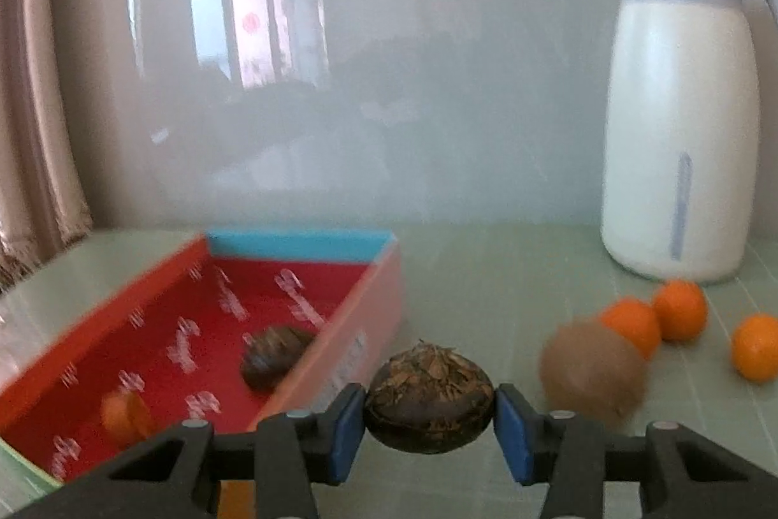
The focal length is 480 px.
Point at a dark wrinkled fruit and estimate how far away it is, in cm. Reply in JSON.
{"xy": [429, 400], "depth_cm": 11.5}
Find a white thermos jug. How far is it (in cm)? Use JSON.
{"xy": [684, 92], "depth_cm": 27.9}
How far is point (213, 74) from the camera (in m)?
0.500
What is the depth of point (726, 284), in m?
0.330
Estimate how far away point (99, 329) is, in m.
0.251
